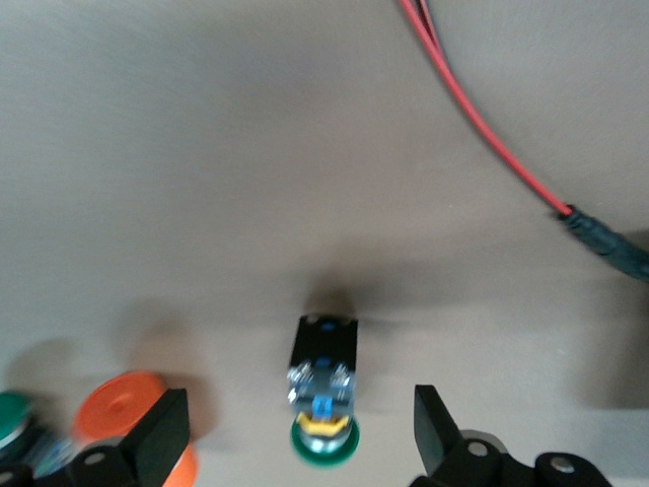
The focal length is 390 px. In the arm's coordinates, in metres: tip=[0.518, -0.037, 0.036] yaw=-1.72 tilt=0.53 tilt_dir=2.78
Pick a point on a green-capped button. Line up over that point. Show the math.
Green-capped button: at (325, 391)
Going straight down, the gripper lands at: (306, 379)
Error right in the image ≈ 0.008 m
Error up in the image ≈ -0.006 m
Image right, in the arm's axes = (cos(yaw), sin(yaw)) = (cos(-1.72), sin(-1.72)) = (-0.149, -0.989)
Image up, in the arm's axes = (-sin(yaw), cos(yaw)) = (0.989, -0.149)
Move = error right * image right + error up * image up = 0.008 * (-0.149, -0.989) + (-0.006) * (0.989, -0.149) = (-0.007, -0.007) m
Target = tip + move = (0.518, -0.037) + (-0.007, -0.007) = (0.511, -0.044) m
Distance to move = sqrt((-0.007)^2 + (-0.007)^2) = 0.010 m
Already lined up (within 0.02 m)? 0.010 < 0.02, so yes
